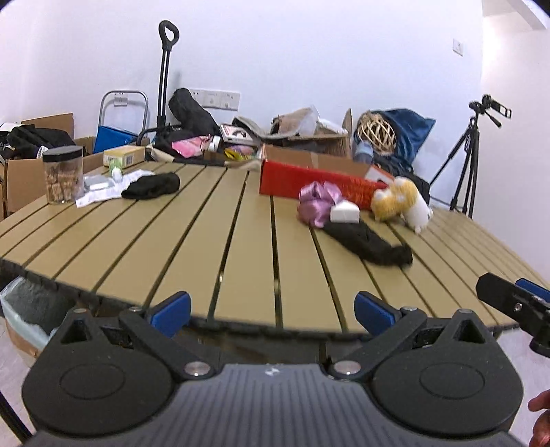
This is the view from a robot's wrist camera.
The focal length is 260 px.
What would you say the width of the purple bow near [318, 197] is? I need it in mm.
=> 57 mm
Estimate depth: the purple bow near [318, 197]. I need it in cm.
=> 39.8 cm
